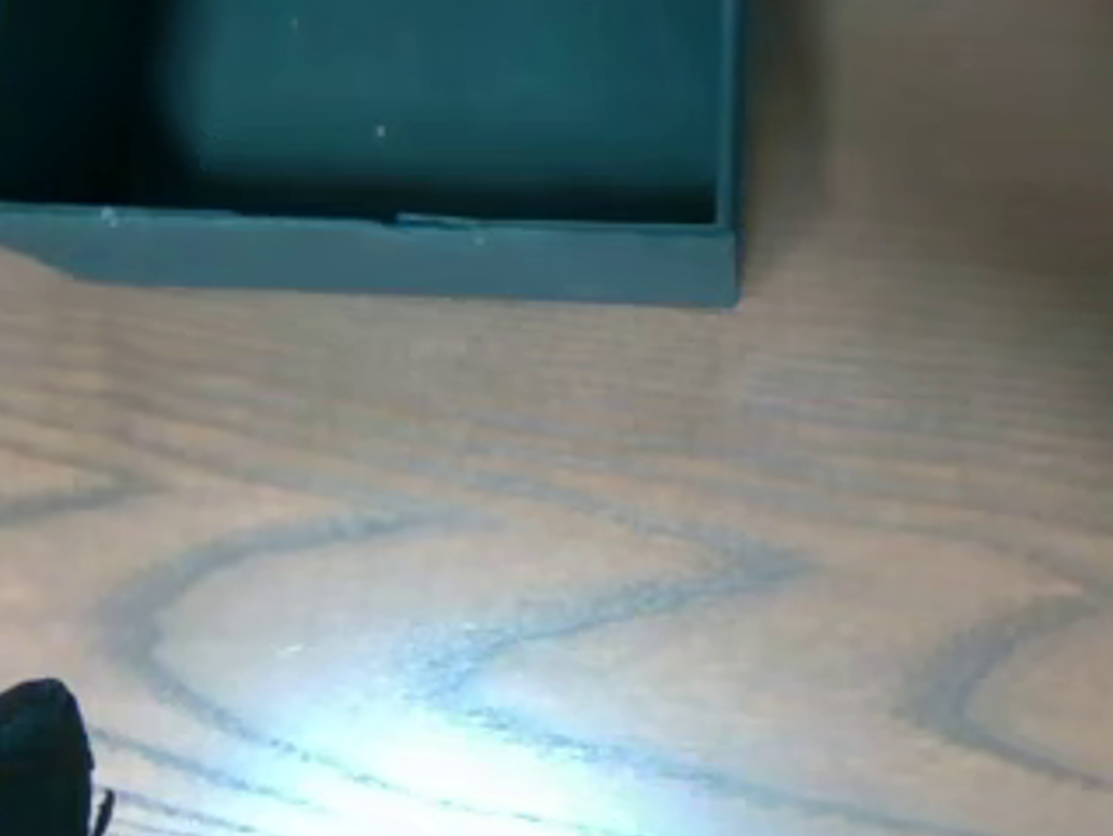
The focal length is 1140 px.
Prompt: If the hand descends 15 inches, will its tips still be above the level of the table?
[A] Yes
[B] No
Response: B

